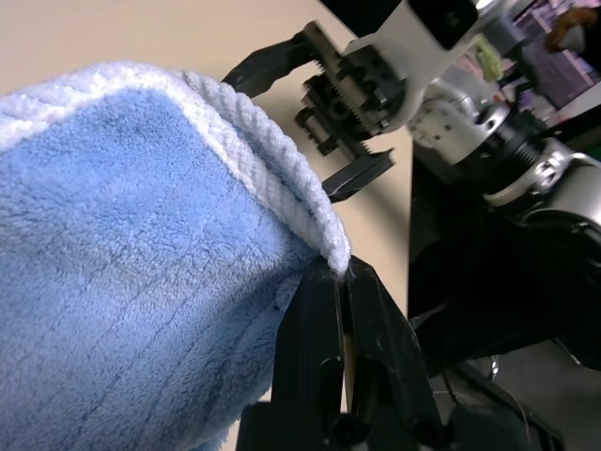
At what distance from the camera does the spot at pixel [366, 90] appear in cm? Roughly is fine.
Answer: ~23 centimeters
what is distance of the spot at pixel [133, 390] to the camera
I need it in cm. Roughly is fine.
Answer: ~11 centimeters
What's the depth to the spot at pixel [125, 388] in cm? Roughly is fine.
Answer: ~11 centimeters
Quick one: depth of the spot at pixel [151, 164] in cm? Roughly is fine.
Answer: ~12 centimeters
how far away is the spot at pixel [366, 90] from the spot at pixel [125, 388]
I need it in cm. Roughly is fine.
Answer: ~20 centimeters
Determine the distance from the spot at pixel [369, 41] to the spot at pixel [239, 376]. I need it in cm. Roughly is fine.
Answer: ~21 centimeters
